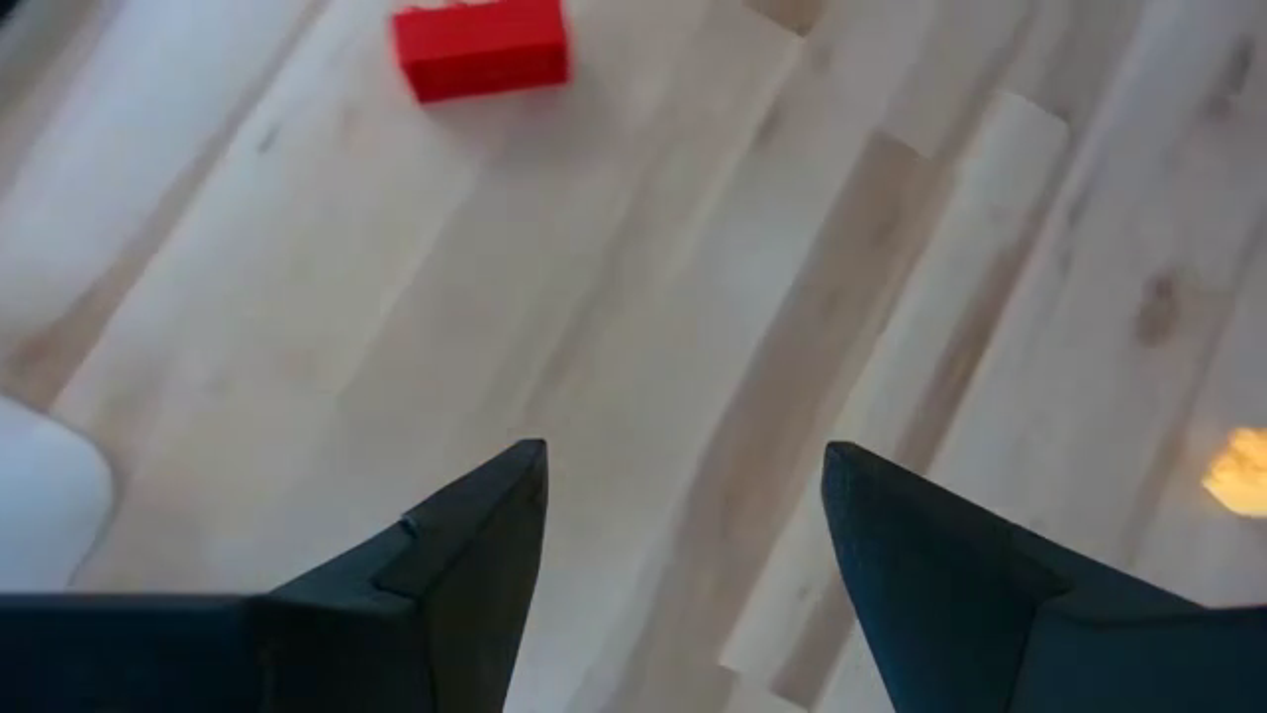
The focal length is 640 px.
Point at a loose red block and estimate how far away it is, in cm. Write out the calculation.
Pixel: (482, 48)
Edge pixels: (396, 59), (566, 36)
Size in pixels = √((566 - 396)² + (59 - 36)²) = 172 px
Physical size ≈ 6.2 cm
Depth = focal length · physical size / size in pixels = 640 · 6.2 / 172 = 23.1 cm
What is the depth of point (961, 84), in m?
0.283
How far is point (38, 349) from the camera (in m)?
0.235
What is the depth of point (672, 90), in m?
0.269
